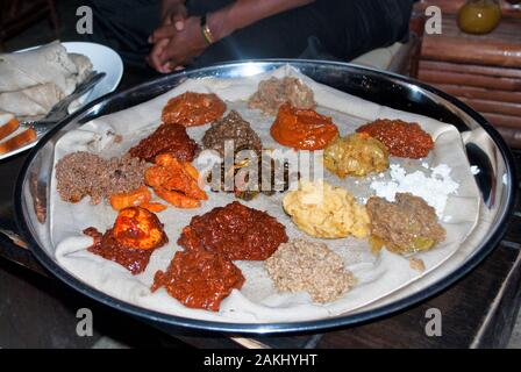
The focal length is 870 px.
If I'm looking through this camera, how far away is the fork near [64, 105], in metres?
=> approx. 1.053 metres
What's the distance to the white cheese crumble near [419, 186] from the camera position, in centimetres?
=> approx. 89.8 centimetres
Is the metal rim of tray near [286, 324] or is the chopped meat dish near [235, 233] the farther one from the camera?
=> the chopped meat dish
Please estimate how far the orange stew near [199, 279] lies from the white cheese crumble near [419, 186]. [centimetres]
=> approx. 25.8 centimetres
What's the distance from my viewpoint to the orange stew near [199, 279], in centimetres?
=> approx. 78.9 centimetres
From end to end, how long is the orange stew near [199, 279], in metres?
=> approx. 0.081 metres
